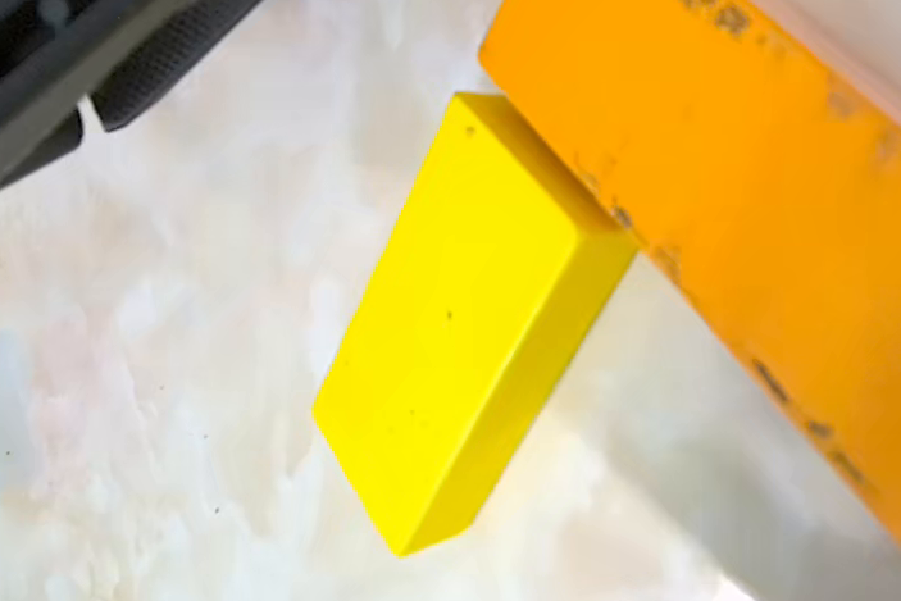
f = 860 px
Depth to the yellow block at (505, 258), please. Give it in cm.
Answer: 11.1 centimetres, roughly.
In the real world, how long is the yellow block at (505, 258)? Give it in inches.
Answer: I'd put the yellow block at (505, 258) at 2.4 inches.
